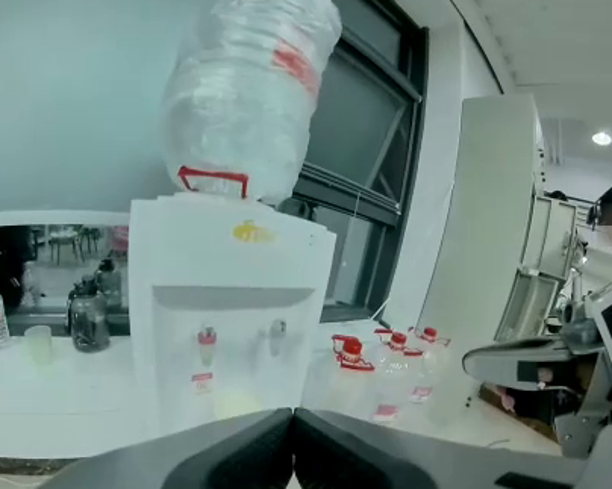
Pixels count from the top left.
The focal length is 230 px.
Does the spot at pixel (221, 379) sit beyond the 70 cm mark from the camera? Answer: No
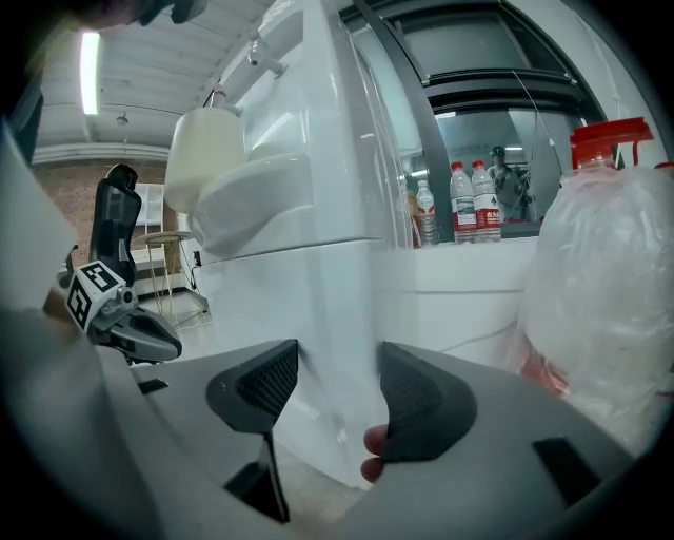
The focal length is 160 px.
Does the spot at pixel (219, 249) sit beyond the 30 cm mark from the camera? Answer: No
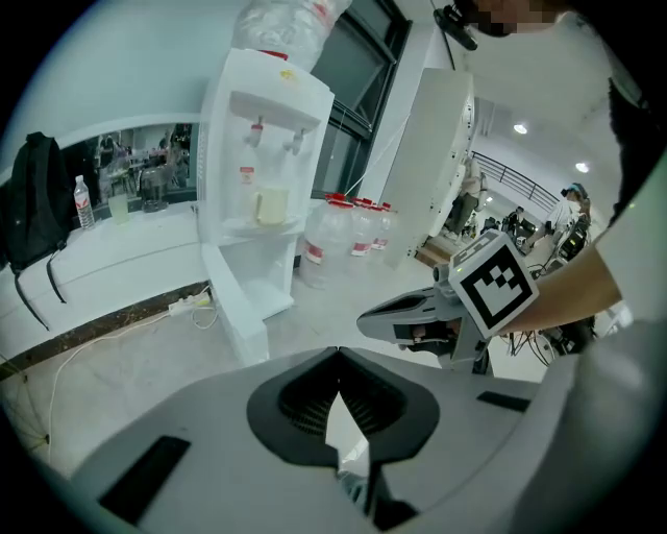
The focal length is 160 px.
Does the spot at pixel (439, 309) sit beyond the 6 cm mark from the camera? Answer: Yes
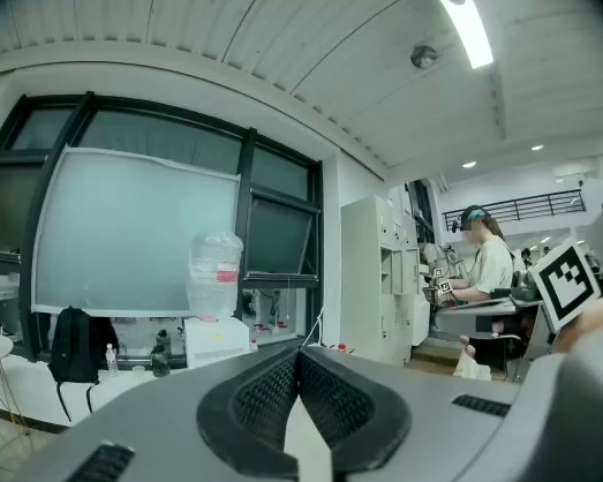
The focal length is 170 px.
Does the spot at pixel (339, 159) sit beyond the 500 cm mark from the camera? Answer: No
